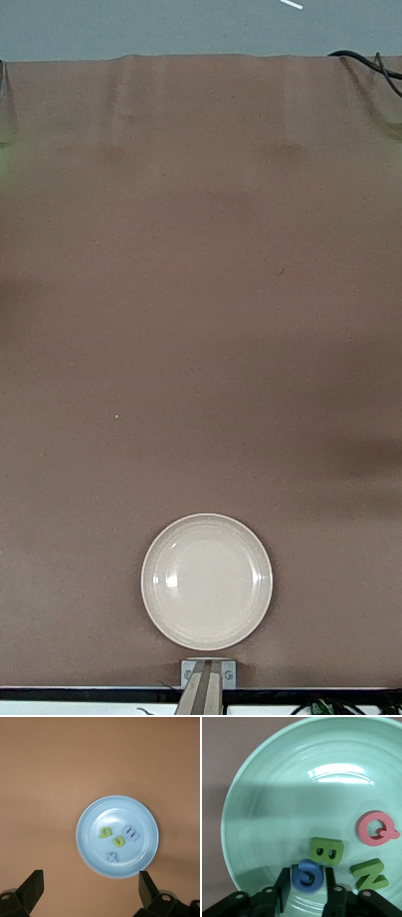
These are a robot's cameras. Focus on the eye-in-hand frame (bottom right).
<question>left/right distance from the fingertips to the mint plate at (259, 821)
(in m)</question>
<answer>0.042 left</answer>
<question>What's the gripper-frame vertical offset between the gripper's line and the mint plate at (259, 821), in m?</question>
<answer>0.058 up</answer>
<question>please estimate depth for the mint plate at (259, 821)
(in m) Leave out the unit.</question>
<answer>0.144</answer>
